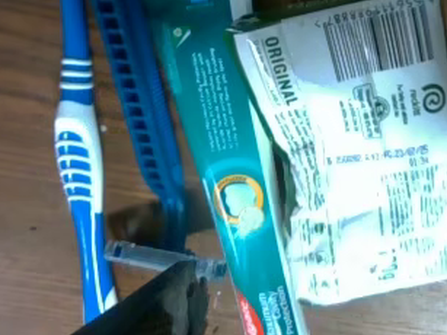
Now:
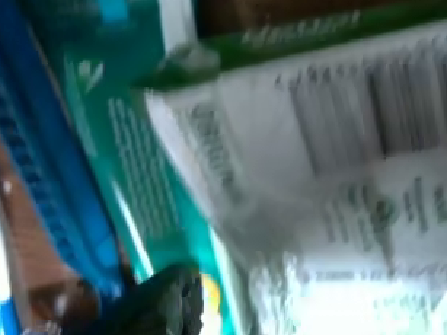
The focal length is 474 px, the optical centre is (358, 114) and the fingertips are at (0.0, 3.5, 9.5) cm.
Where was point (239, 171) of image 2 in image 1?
[292, 79]
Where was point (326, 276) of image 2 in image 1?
[343, 159]
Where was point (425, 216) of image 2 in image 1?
[406, 111]
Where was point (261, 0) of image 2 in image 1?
out of view
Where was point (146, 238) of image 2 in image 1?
[212, 153]
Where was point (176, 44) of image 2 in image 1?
[240, 15]
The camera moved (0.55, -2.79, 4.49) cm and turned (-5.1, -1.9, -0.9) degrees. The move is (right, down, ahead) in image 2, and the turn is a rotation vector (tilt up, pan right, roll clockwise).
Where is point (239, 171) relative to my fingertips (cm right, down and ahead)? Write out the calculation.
In image 1: (292, 79)
Lens distortion: small
With the camera's turn undone = (292, 79) rotated by (5.1, 1.9, 0.9) degrees = (308, 35)
Parallax in y = 35 - 171 = -136 px
Pixels from centre = 35 - 114 = -79 px
Depth = (focal length × move down - pixels from centre × move ahead) / parallax = (474 × (-2.79) - (-79) × 4.49) / (-136) = (-1322.46 - (-354.71)) / (-136) = -967.75 / (-136) = 7.1 cm
Right of the camera = (x - centre x) × depth / focal length = (239 - 358) × 7.1 / 474 = -1.8 cm
Down from the camera = (y - centre y) × depth / focal length = (171 - 114) × 7.1 / 474 = 0.9 cm
Offset = (right, down, depth) - fingertips = (-1.8, 0.9, 7.1) - (0.0, 3.5, 9.5) = (-1.8, -2.6, -2.4) cm
Between the fingers? no
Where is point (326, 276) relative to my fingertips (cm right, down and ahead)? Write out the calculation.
In image 1: (343, 159)
Lens distortion: small
With the camera's turn undone = (343, 159) rotated by (5.1, 1.9, 0.9) degrees = (358, 117)
Parallax in y = 117 - 276 = -159 px
Pixels from centre = 117 - 114 = 3 px
Depth = (focal length × move down - pixels from centre × move ahead) / parallax = (474 × (-2.79) - 3 × 4.49) / (-159) = (-1322.46 - 13.47) / (-159) = -1335.93 / (-159) = 8.4 cm
Right of the camera = (x - centre x) × depth / focal length = (326 - 358) × 8.4 / 474 = -0.6 cm
Down from the camera = (y - centre y) × depth / focal length = (276 - 114) × 8.4 / 474 = 2.9 cm
Offset = (right, down, depth) - fingertips = (-0.6, 2.9, 8.4) - (0.0, 3.5, 9.5) = (-0.6, -0.6, -1.1) cm
Between the fingers? maybe
